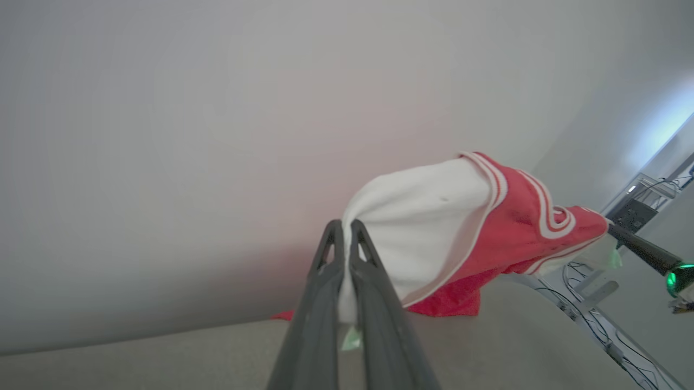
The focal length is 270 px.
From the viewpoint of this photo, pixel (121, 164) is 27 cm away.
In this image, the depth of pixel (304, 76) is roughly 29 cm.
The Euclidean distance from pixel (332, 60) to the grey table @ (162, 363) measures 34 cm.
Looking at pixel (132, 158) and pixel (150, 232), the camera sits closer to pixel (132, 158).
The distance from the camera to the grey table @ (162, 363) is 24 cm.
